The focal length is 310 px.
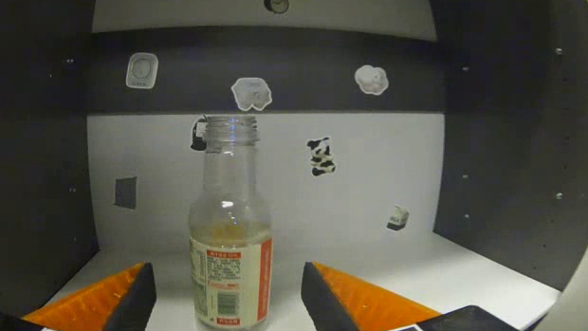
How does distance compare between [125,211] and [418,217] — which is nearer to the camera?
[125,211]

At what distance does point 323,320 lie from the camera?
12.4cm

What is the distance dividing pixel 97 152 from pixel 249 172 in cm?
22.4

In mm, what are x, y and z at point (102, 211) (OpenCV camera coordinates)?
(-232, 71, 318)

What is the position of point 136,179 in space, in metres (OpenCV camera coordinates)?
(-0.183, 0.022, 0.321)

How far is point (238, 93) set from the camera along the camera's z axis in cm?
33.0

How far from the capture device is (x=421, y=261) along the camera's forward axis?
35.6 cm

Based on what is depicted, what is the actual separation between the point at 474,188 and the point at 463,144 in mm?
68

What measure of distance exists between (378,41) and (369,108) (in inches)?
4.10

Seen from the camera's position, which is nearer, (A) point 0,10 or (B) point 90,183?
(A) point 0,10

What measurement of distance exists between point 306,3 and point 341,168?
0.24 meters

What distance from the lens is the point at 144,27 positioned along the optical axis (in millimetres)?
294

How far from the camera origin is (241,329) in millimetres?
205

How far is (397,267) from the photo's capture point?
0.34 metres

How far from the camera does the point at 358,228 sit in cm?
40.0

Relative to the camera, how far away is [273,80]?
0.34 metres

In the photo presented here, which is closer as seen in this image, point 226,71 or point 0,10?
point 0,10

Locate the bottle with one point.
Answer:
[229,230]
